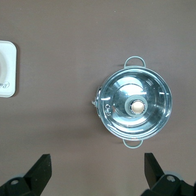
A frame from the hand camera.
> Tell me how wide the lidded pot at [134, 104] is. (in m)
0.267
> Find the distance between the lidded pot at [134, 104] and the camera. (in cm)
50.5
